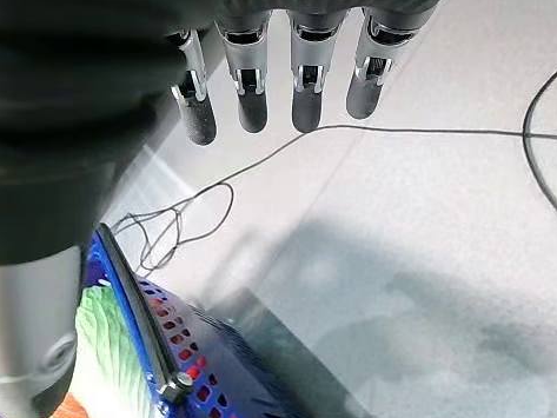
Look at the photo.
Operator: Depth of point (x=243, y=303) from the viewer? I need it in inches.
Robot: It's roughly 31.8 inches from the lens.
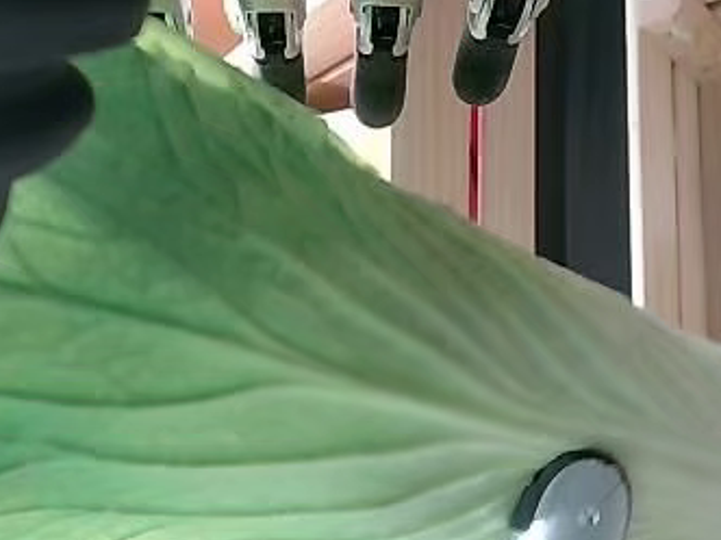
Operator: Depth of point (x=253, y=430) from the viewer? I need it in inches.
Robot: It's roughly 3.9 inches from the lens.
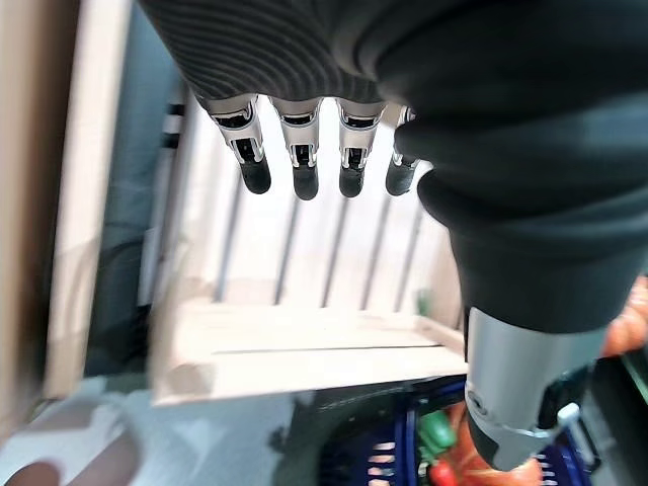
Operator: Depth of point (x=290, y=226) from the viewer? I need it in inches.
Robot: It's roughly 15.9 inches from the lens.
